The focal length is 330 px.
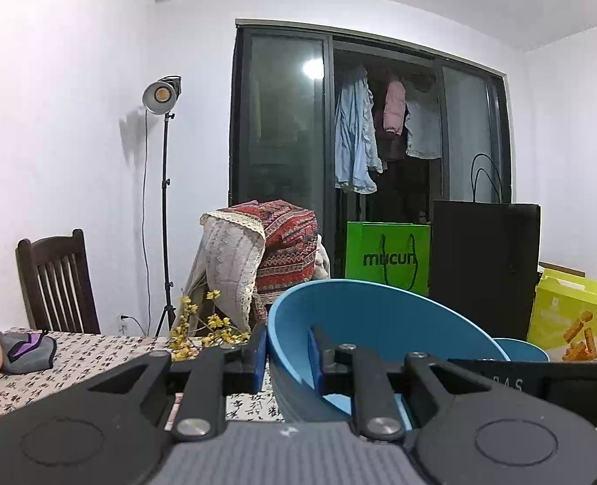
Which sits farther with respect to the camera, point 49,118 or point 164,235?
point 164,235

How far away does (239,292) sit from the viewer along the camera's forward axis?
3.489ft

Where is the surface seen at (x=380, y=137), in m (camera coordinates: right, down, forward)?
(0.777, -0.991, 2.890)

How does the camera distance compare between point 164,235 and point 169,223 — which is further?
point 169,223

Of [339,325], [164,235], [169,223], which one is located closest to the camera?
[339,325]

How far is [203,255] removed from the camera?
49.46 inches

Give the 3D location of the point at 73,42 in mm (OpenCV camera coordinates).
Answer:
(-884, -809, 878)

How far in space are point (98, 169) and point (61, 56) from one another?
0.613 meters

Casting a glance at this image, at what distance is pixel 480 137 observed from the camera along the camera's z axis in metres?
2.455

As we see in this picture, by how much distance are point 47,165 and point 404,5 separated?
2766mm

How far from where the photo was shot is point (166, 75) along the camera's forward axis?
1.819m

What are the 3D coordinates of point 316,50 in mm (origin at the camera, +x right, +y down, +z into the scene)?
(138, -1426, 2113)

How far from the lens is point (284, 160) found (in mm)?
2196

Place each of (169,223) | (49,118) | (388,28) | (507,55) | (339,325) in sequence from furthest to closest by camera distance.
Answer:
(507,55)
(388,28)
(169,223)
(49,118)
(339,325)

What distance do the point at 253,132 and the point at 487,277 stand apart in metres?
1.847

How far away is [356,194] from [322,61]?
1.237 m

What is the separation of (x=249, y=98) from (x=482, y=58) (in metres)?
2.131

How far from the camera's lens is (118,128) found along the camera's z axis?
153.6cm

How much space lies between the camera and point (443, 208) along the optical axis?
0.684 m

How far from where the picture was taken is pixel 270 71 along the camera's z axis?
6.850 feet

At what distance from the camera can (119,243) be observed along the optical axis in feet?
5.310

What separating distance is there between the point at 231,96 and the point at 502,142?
7.719 feet

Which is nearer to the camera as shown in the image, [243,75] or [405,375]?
[405,375]
